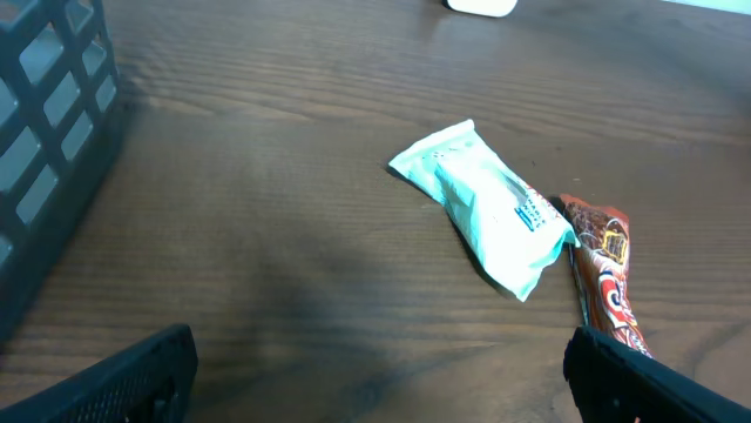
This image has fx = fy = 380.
[request] Along the gripper's forward direction, how far do the fingertips have left to the teal packet near 509,222?
[reply] Estimated 13.6 centimetres.
[request] Should the jaws be shifted right to match up with the teal packet near 509,222? Write 1 for yes and 0 for no.
[reply] 1
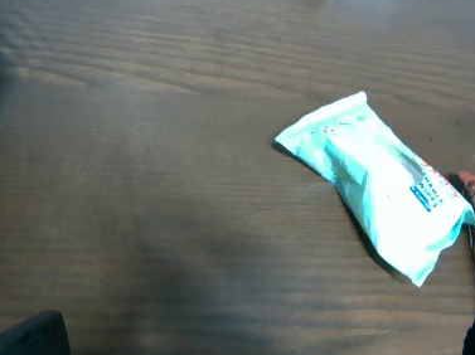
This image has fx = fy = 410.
[request] Along the gripper's forward direction, how far do the fingertips have left to the teal packet near 413,210?
[reply] Estimated 13.0 centimetres.
[request] Should the jaws be shifted right to match up with the teal packet near 413,210? Write 1 for yes and 0 for no.
[reply] 1
